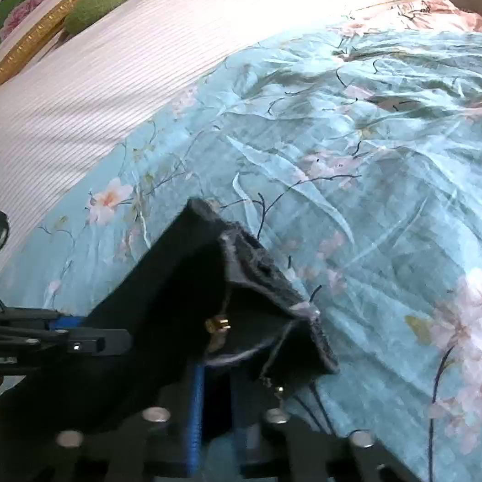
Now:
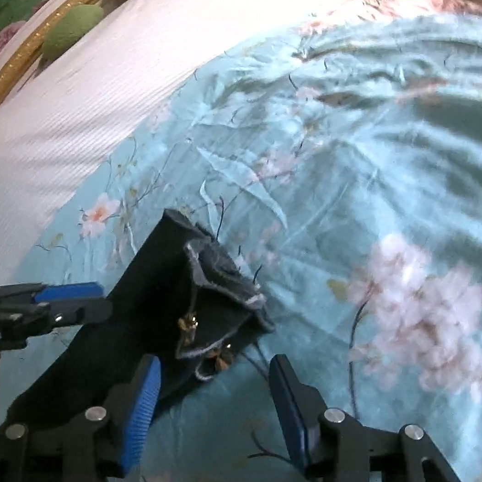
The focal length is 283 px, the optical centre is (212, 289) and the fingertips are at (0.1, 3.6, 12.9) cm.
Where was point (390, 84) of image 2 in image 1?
[450, 98]
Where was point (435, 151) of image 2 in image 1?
out of view
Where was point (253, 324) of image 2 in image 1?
[308, 353]
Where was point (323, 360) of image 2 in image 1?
[399, 413]
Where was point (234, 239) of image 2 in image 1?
[281, 247]
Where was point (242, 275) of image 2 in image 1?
[293, 288]
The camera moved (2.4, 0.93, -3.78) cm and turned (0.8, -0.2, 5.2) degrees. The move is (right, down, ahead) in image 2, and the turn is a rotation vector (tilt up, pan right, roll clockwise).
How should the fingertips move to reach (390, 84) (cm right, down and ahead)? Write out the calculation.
Match in image 1: (450, 98)
Lens distortion: too large to triangulate
Estimated depth ≈ 16.0 cm
Right of the camera ≈ 15.7 cm
Down from the camera ≈ -18.1 cm
Offset = (right, down, depth) - fingertips = (15.7, -18.1, 16.0) - (0.1, 3.6, 12.9) = (15.6, -21.7, 3.1) cm
Between the fingers? no
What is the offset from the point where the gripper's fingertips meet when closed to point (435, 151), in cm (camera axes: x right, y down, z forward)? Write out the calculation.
Match in image 1: out of view, so can't triangulate
Estimated depth ≈ 11.1 cm
Right of the camera ≈ 13.0 cm
Down from the camera ≈ -8.1 cm
Offset = (right, down, depth) - fingertips = (13.0, -8.1, 11.1) - (0.1, 3.6, 12.9) = (12.9, -11.7, -1.8) cm
Between the fingers? no
